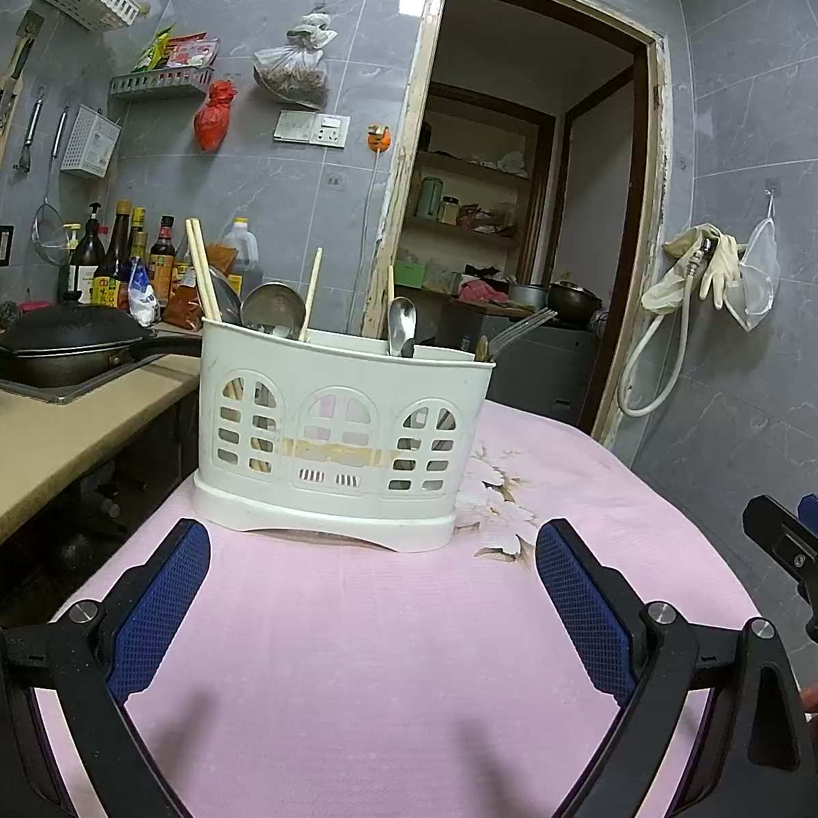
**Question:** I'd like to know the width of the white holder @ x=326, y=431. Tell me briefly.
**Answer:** I'd put it at 17.2 cm.

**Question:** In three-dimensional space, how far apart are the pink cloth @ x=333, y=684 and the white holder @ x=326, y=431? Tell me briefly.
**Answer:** Around 13.6 cm.

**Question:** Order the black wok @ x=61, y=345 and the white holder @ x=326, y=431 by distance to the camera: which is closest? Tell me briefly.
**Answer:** That would be the white holder.

